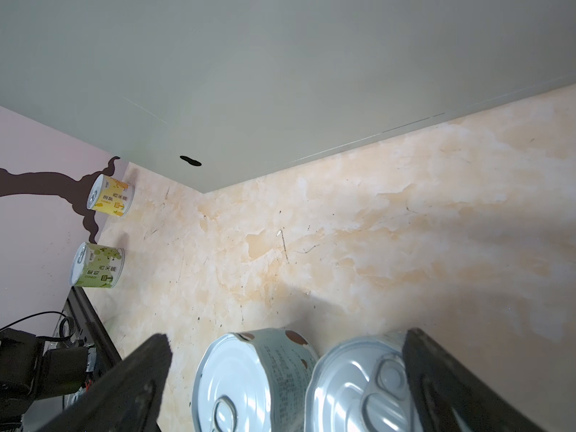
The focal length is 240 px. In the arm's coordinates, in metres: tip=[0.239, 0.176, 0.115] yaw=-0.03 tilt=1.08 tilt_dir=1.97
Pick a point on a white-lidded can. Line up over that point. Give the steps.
White-lidded can: at (253, 375)
Spot straight below the gripper: (334, 341)
Error right in the image ≈ -0.057 m
Error up in the image ≈ -0.018 m
Image right, in the arm's axes = (cos(yaw), sin(yaw)) = (cos(-0.03), sin(-0.03)) = (1.000, -0.030)
Image up, in the arm's axes = (-sin(yaw), cos(yaw)) = (0.030, 1.000)
Move = error right × image right + error up × image up = -0.057 × (1.000, -0.030) + (-0.018) × (0.030, 1.000) = (-0.058, -0.016) m
New position = tip + move = (0.239, 0.176) + (-0.058, -0.016) = (0.181, 0.160) m
Length of the move = √((-0.058)² + (-0.016)²) = 0.060 m
Already lined up (within 0.02 m)? 0.060 ≥ 0.02, so no
